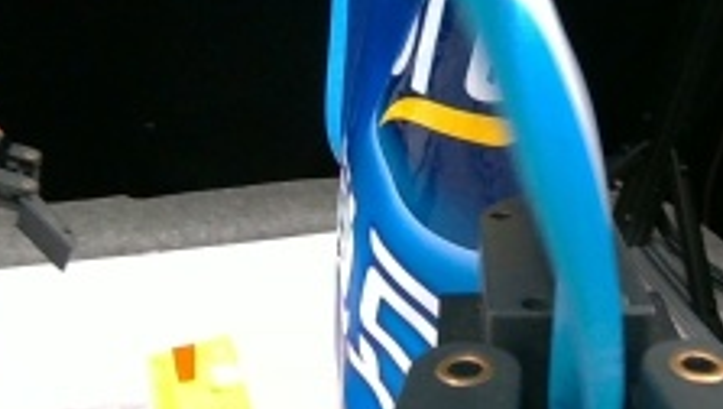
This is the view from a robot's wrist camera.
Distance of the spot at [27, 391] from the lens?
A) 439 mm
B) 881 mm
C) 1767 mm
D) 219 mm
A)
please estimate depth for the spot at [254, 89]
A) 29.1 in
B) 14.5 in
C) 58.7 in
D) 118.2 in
C)
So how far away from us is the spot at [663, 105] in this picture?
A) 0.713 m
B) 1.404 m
B)
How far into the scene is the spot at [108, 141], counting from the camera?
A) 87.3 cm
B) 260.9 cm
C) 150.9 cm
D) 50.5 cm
C)
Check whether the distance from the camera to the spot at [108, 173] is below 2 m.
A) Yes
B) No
A)
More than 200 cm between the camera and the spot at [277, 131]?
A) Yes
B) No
B)
